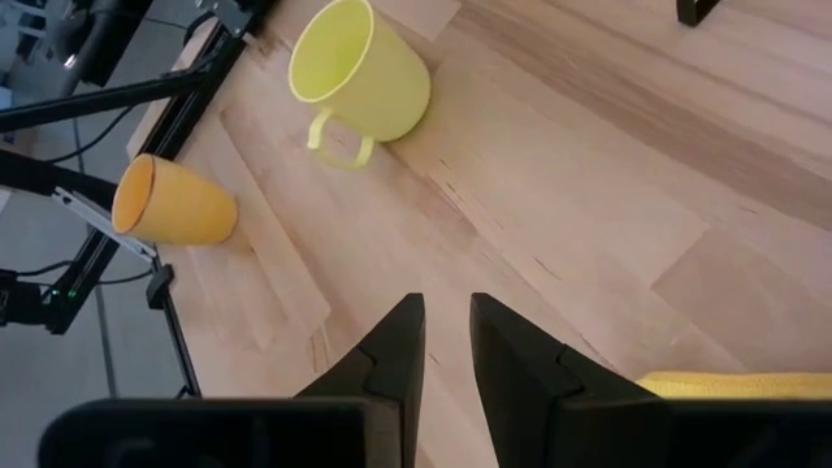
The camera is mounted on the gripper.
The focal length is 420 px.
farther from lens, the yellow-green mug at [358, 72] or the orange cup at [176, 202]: the orange cup
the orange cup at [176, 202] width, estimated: 8.2 cm
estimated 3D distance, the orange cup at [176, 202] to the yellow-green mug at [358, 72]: 25.5 cm
